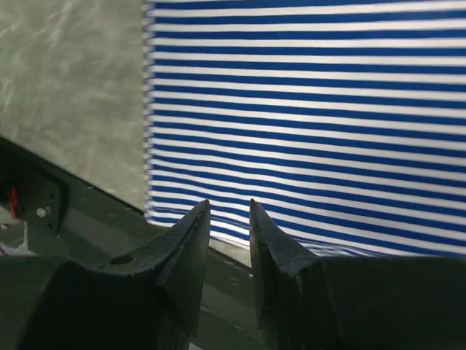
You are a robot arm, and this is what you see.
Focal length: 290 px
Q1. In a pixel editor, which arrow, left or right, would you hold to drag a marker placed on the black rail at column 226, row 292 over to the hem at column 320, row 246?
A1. Right

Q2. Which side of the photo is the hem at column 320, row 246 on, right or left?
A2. Right

